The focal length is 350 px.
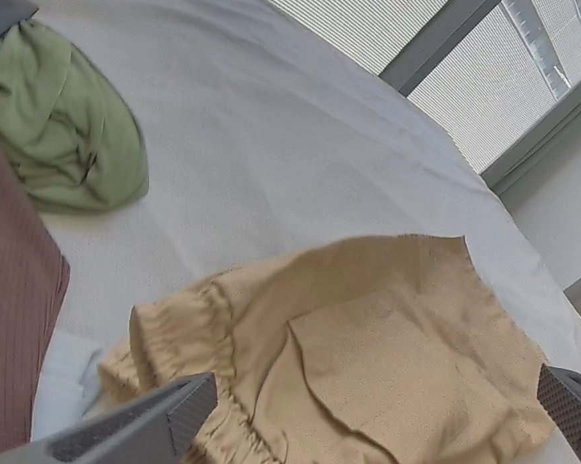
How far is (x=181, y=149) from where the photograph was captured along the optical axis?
0.897 feet

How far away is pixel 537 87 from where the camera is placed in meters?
1.489

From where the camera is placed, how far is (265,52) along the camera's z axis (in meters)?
0.557

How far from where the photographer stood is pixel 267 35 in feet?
2.115

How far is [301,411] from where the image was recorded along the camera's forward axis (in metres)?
0.151

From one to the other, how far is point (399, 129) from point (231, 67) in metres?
0.554

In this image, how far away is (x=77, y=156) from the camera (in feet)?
0.589

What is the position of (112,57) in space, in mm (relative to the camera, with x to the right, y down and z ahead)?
(-167, -151, 282)

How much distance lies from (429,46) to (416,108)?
0.918 feet

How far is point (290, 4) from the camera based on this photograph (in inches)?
42.52

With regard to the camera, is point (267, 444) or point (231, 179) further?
point (231, 179)

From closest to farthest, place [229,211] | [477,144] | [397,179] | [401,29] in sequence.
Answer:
1. [229,211]
2. [397,179]
3. [401,29]
4. [477,144]

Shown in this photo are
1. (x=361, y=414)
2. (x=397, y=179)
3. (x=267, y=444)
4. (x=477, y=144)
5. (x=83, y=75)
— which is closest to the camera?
(x=267, y=444)

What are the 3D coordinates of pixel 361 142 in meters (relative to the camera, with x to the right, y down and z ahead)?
(0.115, -0.150, 0.556)

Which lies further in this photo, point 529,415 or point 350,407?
point 529,415

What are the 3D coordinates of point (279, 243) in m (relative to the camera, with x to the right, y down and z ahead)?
(-0.008, 0.009, 0.273)

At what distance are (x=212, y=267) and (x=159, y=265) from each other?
1.35 inches

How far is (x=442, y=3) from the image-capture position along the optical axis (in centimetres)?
118.8

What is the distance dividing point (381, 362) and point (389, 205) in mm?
287

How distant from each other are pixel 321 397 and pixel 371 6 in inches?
55.22

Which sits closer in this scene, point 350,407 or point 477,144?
point 350,407

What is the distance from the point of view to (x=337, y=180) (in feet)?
1.328

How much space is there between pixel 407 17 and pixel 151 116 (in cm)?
137.6
